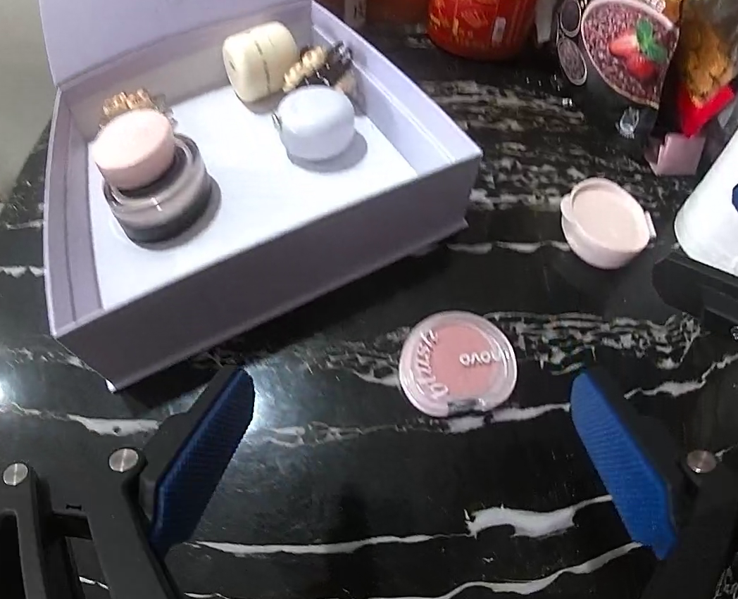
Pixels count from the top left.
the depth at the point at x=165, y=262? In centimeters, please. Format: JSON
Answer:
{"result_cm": 23.2}
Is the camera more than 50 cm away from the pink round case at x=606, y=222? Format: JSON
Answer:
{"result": false}
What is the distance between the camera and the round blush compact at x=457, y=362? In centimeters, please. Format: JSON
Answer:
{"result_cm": 20.0}
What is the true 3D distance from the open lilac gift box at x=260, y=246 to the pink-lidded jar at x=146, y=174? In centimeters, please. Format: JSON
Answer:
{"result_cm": 10.0}
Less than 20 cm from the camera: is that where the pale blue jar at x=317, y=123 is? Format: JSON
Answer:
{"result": false}
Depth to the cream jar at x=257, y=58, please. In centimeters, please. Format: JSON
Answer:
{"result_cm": 26.3}
